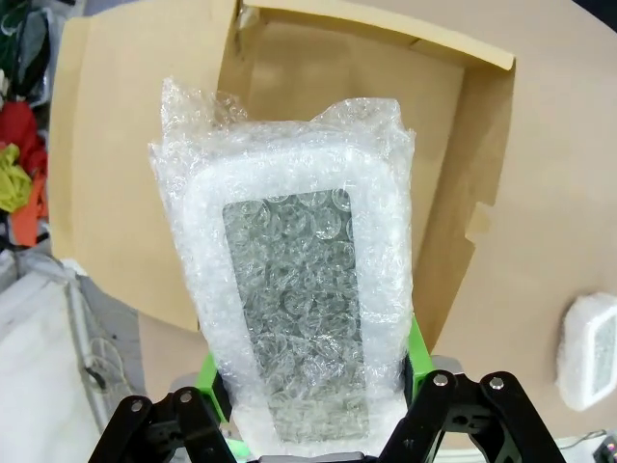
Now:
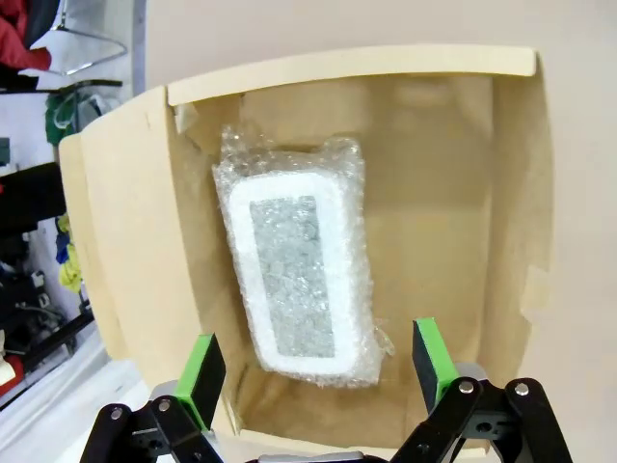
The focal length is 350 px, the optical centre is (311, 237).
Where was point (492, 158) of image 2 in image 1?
[451, 127]
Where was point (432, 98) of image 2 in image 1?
[419, 71]
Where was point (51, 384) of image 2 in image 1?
out of view
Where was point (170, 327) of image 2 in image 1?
[160, 207]
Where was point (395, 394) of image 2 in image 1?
hidden
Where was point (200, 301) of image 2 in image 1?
hidden
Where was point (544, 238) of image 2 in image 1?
[493, 181]
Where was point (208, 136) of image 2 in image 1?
[247, 43]
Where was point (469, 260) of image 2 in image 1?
[418, 202]
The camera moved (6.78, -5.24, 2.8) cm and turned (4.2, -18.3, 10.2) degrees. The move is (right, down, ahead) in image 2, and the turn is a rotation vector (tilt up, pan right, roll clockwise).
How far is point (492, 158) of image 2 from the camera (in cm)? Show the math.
Match in image 1: (451, 127)
Lens distortion: too large to triangulate
Depth by eye ≈ 21.0 cm
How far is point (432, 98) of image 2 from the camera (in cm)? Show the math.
Match in image 1: (419, 71)
Lens distortion: too large to triangulate
Depth by eye ≈ 20.9 cm
